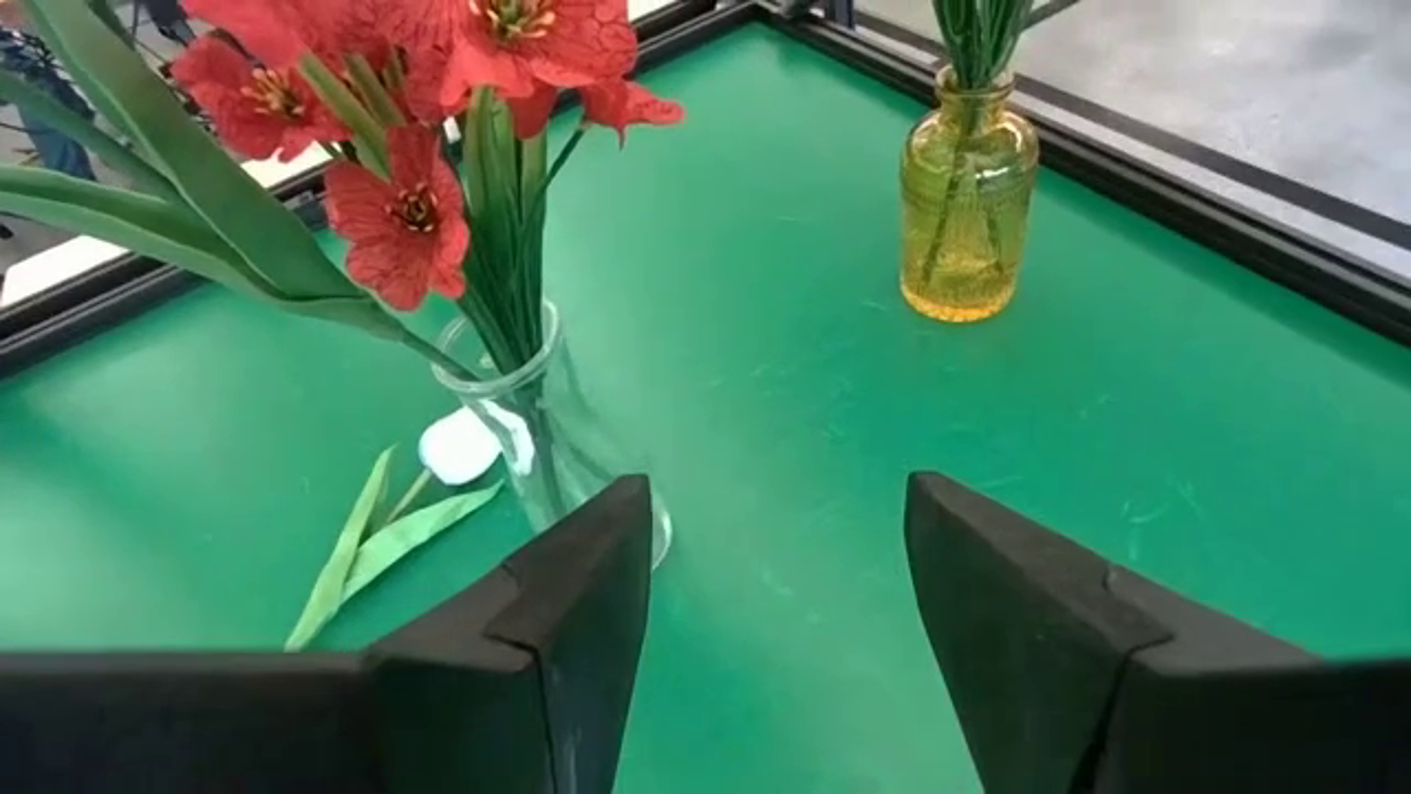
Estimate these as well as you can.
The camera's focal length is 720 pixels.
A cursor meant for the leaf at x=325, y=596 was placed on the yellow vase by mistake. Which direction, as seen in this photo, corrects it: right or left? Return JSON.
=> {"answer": "left"}
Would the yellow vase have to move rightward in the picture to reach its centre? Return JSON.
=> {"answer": "no"}
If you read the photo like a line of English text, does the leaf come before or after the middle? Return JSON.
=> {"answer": "before"}
